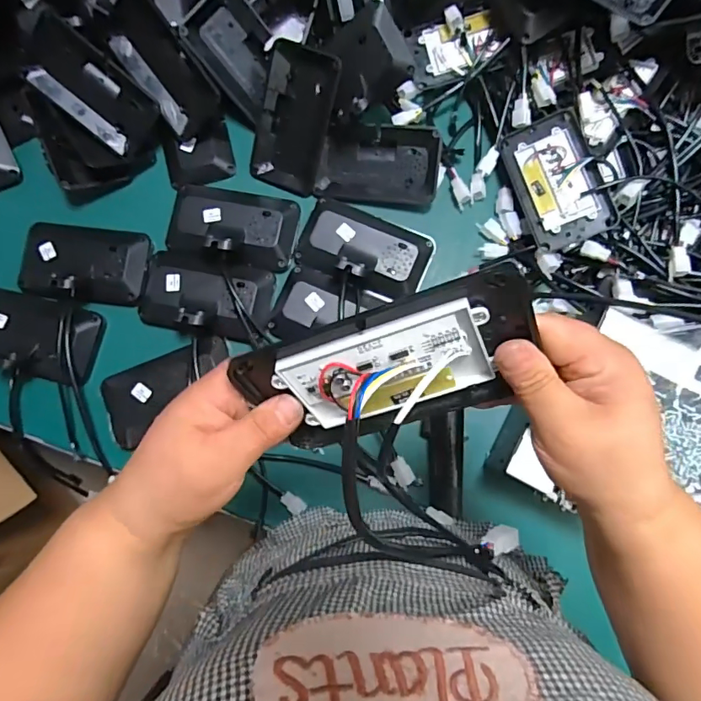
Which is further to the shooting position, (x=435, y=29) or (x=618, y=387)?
(x=435, y=29)

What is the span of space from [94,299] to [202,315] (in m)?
0.16

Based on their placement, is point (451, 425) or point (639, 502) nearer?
point (639, 502)

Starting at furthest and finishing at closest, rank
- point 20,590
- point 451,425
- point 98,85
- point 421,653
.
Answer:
point 98,85 > point 451,425 > point 20,590 > point 421,653

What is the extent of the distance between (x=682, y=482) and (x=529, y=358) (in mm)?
280

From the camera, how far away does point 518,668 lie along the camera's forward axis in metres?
0.22

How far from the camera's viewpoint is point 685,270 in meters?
0.51

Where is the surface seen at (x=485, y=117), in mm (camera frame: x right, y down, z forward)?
(172, -296, 602)

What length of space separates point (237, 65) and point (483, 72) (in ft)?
1.02

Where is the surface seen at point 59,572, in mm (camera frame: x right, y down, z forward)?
(-159, 122, 259)

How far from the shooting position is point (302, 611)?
0.862 feet

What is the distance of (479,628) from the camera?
0.25 meters

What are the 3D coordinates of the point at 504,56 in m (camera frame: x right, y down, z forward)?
(0.190, -0.362, 0.584)

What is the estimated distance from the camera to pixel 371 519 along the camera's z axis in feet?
1.70

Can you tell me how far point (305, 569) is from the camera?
334mm

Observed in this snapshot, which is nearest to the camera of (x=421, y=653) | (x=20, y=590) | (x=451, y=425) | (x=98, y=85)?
(x=421, y=653)

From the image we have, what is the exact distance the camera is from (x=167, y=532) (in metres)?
0.27

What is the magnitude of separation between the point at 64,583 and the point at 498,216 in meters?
0.56

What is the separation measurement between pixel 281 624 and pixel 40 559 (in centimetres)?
14.2

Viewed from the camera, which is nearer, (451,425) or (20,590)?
(20,590)

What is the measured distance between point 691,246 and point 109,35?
0.74 meters

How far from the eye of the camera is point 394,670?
21.8 centimetres

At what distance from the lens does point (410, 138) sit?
0.58 meters
